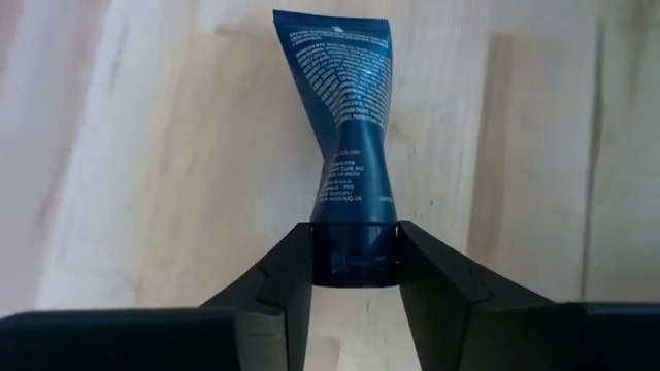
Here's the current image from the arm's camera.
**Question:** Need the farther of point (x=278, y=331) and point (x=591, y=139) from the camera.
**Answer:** point (x=591, y=139)

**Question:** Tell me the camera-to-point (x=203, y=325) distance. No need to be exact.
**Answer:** 4 centimeters

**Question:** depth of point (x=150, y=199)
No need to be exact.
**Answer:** 15 centimeters

